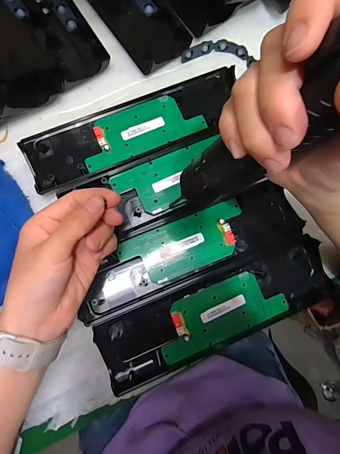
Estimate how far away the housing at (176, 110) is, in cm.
32.6
